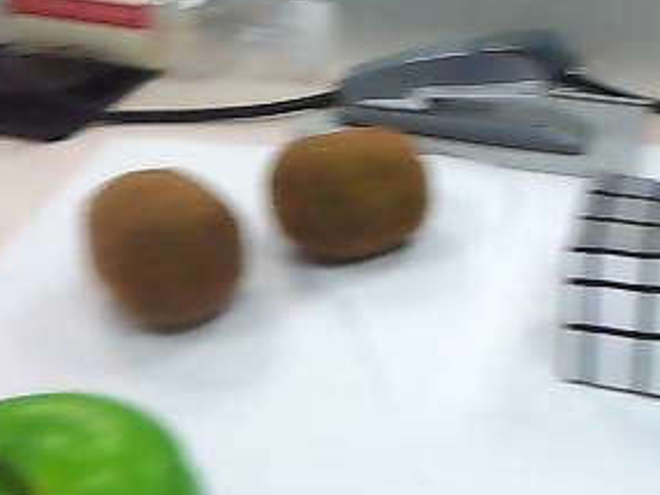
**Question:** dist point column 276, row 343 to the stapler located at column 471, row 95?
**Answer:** 19.3 centimeters

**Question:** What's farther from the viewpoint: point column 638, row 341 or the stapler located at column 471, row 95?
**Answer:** the stapler located at column 471, row 95

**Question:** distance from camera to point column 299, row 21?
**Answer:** 60.0 centimeters

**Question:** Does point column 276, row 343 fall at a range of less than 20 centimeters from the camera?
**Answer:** no

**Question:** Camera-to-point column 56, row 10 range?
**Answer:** 62.1 centimeters

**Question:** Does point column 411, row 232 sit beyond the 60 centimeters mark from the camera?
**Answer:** no

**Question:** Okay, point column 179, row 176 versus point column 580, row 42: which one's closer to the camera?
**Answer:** point column 179, row 176

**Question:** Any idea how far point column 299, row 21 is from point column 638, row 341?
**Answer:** 31.6 centimeters

